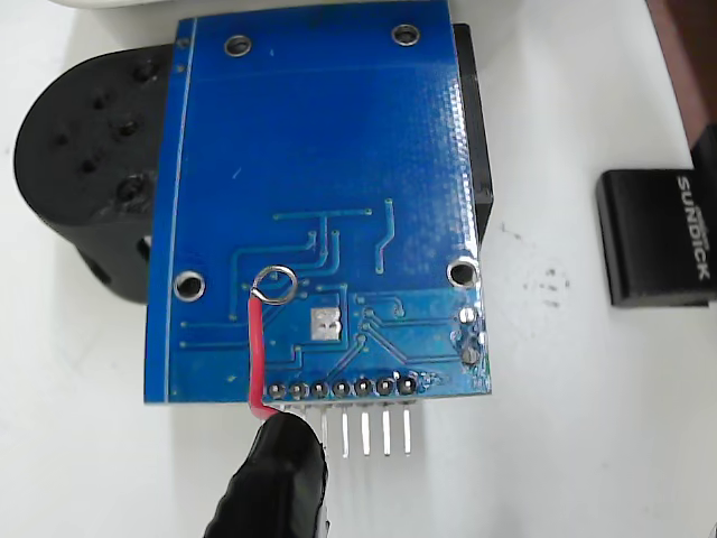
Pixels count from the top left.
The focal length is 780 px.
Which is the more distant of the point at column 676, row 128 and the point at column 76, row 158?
The point at column 676, row 128
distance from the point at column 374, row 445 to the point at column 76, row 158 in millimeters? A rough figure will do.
Approx. 134mm
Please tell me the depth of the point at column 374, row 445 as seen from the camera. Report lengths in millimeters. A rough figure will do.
Approx. 251mm
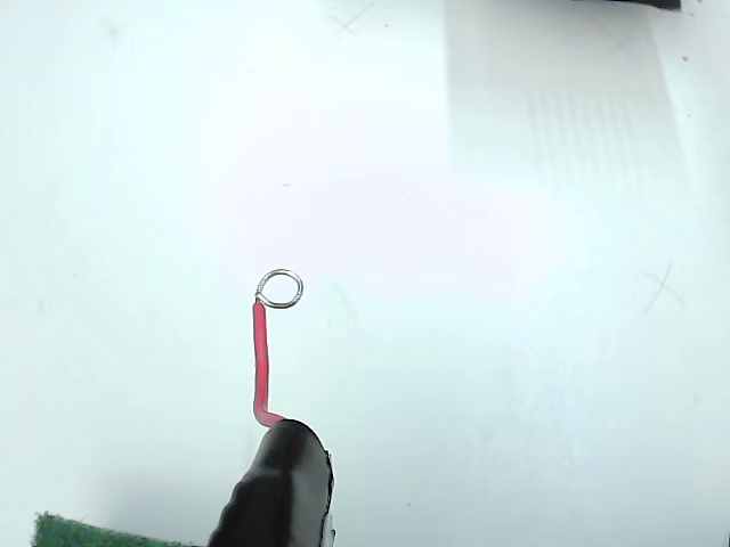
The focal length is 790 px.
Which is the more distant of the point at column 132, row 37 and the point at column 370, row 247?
The point at column 132, row 37
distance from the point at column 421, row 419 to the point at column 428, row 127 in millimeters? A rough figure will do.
Approx. 108mm
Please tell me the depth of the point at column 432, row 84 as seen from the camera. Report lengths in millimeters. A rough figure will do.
Approx. 292mm
